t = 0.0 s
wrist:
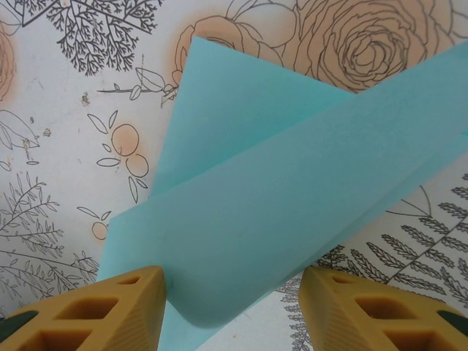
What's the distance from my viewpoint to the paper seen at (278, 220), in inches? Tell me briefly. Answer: Roughly 3.1in.
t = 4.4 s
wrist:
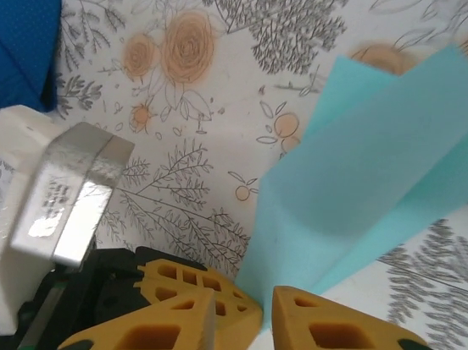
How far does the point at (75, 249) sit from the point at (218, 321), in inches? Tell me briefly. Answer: Around 2.6in, point to point.
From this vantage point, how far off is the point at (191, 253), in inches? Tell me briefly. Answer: Approximately 7.8in.
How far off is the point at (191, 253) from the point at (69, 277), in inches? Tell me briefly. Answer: Looks like 2.9in.
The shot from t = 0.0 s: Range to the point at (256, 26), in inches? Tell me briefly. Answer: Around 3.1in.
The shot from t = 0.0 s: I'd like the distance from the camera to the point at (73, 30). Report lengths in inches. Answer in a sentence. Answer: The point at (73, 30) sits about 3.9in away.
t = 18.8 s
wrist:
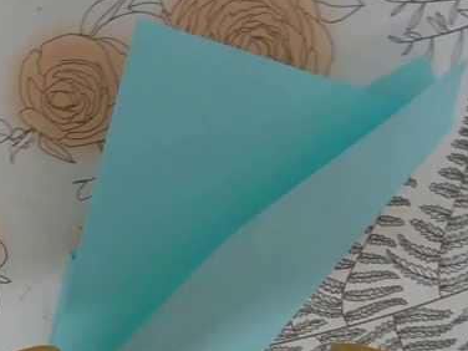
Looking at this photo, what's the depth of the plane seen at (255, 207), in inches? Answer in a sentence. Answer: It's roughly 4.5in from the lens.
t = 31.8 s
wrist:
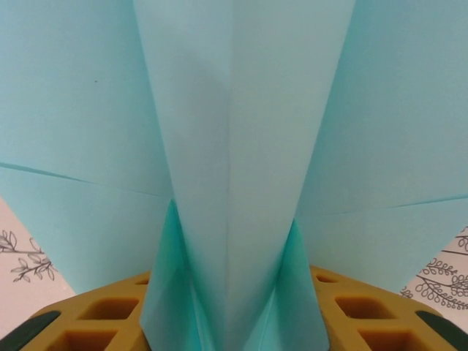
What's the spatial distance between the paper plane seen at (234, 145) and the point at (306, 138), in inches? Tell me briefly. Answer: About 0.8in, straight-line.
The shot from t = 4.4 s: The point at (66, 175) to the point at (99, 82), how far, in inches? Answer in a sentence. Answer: They're about 6.1in apart.
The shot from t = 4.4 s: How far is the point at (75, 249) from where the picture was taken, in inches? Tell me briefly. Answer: 4.4in from the camera.
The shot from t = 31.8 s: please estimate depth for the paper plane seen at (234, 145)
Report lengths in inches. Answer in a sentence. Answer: The depth is 2.5in.
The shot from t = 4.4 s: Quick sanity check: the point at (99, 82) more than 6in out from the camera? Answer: Yes.
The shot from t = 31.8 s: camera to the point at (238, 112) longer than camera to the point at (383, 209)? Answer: No.
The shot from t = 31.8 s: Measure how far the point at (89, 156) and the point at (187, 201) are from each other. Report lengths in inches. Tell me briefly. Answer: Estimated: 1.5in.
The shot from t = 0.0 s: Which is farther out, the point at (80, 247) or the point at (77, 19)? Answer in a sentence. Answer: The more distant is the point at (80, 247).
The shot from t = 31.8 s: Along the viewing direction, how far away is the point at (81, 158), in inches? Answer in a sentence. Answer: The camera is 3.5in from the point at (81, 158).
